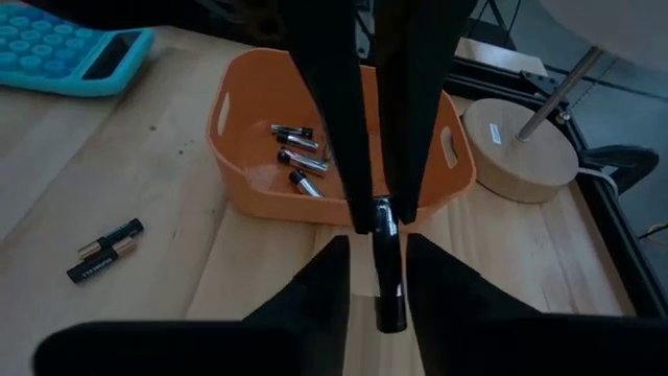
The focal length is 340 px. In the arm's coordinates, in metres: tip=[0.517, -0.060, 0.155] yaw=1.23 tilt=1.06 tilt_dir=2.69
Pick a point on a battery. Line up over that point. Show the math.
Battery: pixel (383, 212)
Spot straight below the gripper: (368, 247)
Error right in the picture: about 0.001 m
Error up in the picture: about 0.006 m
Picture right, in the arm's axes = (cos(yaw), sin(yaw)) = (cos(1.23), sin(1.23)) = (0.334, 0.942)
Picture up, in the arm's axes = (-sin(yaw), cos(yaw)) = (-0.942, 0.334)
Move = error right * picture right + error up * picture up = 0.001 * (0.334, 0.942) + 0.006 * (-0.942, 0.334) = (-0.005, 0.003) m
New position = tip + move = (0.517, -0.060) + (-0.005, 0.003) = (0.512, -0.057) m
Length of the move = sqrt((-0.005)^2 + 0.003^2) = 0.006 m
Lined up to begin with (within 0.02 m)? 0.006 < 0.02, so yes
